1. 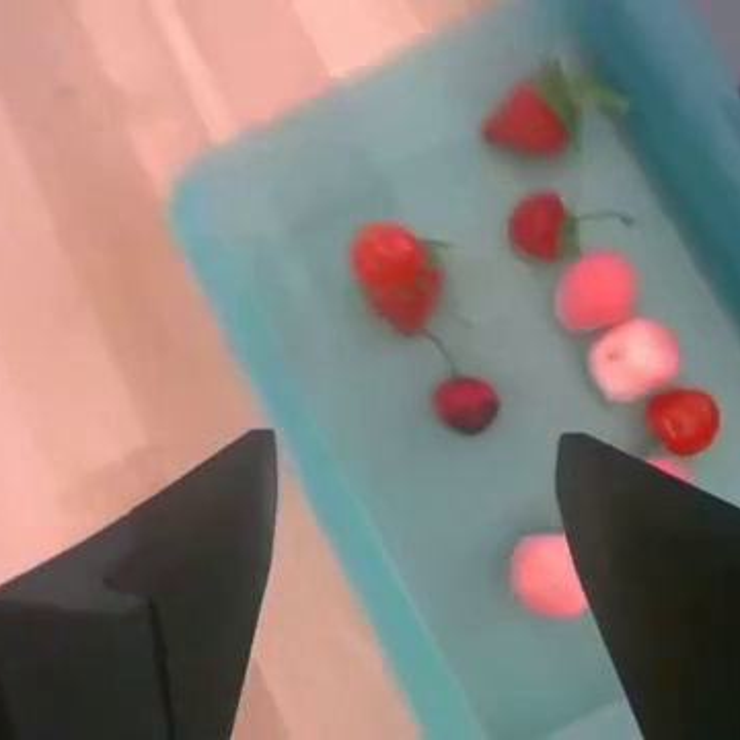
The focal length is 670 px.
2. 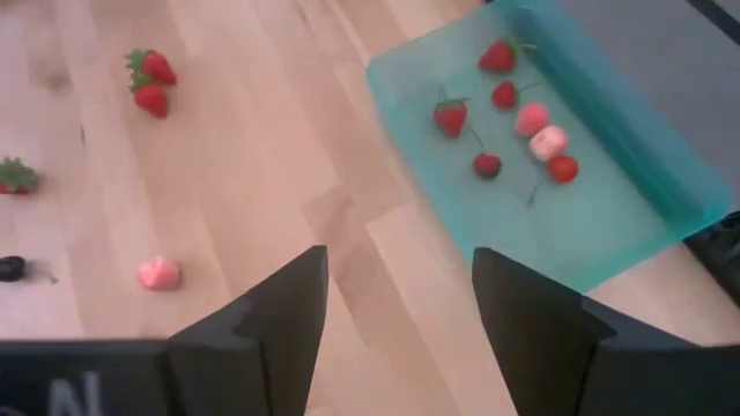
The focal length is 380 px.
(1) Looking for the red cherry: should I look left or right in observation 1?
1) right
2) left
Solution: 1
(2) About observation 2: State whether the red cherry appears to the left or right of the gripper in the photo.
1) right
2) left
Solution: 1
